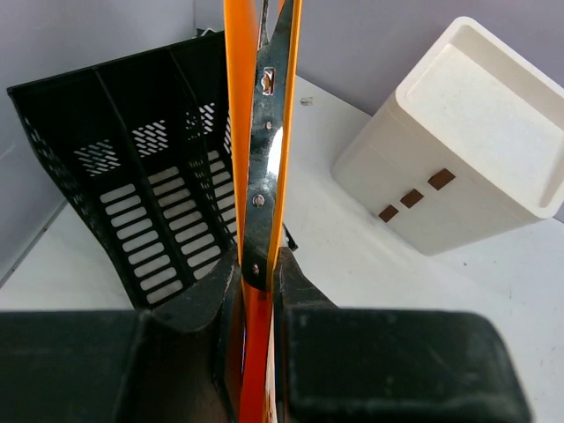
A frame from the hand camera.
Guess how far the file rack at pixel 133,185 is from the lens. (Unit: m)
Answer:
0.609 m
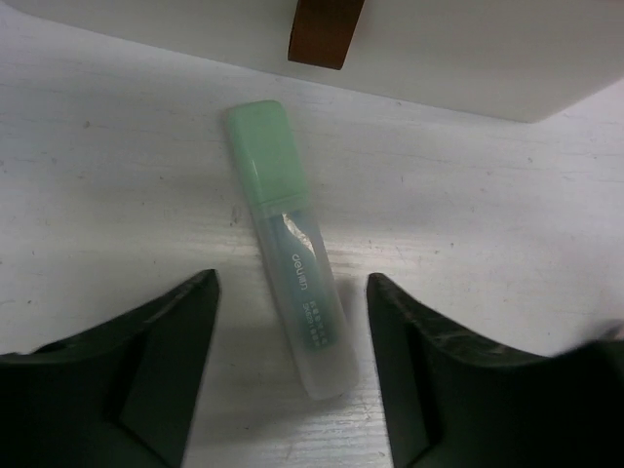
Guess how far the spot at pixel 261,318 is from the lens. (Unit: m)
Answer:
0.156 m
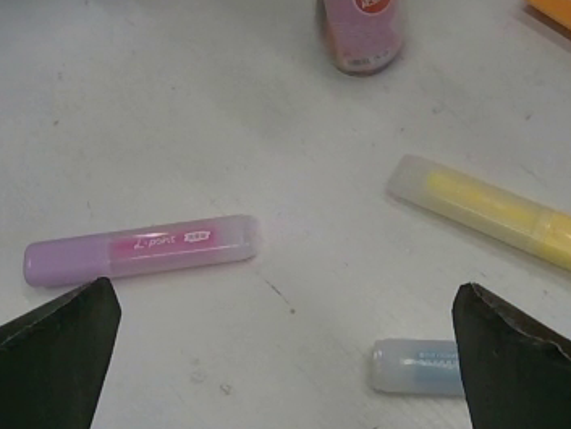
Guess how far the blue highlighter at pixel 440,363 is from the lens. (Unit: m)
Answer:
0.278 m
